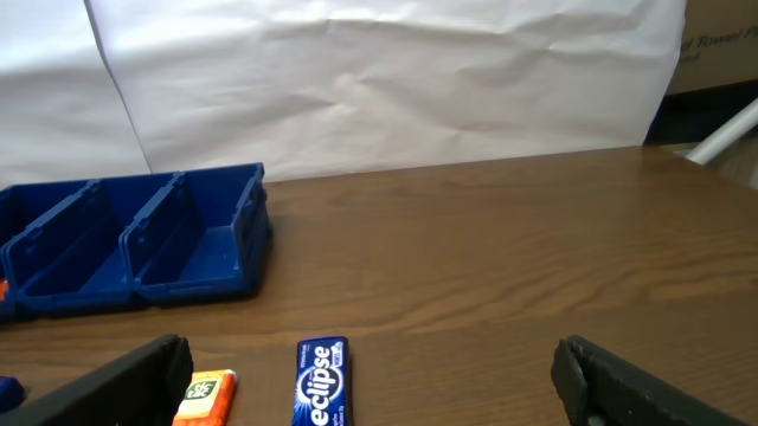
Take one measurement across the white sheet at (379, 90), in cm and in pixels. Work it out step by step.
Actual span ≈ 81.4 cm
Endpoints: (123, 90), (666, 90)
Span in pixels = 666 − 123 = 543 px
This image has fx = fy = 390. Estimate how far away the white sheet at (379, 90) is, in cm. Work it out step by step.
Depth = focal length × actual span ÷ span in pixels = 390 × 81.4 ÷ 543 = 58.5 cm
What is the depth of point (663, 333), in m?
0.312
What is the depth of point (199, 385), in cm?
26.9
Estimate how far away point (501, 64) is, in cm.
56.7
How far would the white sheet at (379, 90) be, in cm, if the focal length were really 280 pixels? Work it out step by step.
Depth = focal length × actual span ÷ span in pixels = 280 × 81.4 ÷ 543 = 42.0 cm
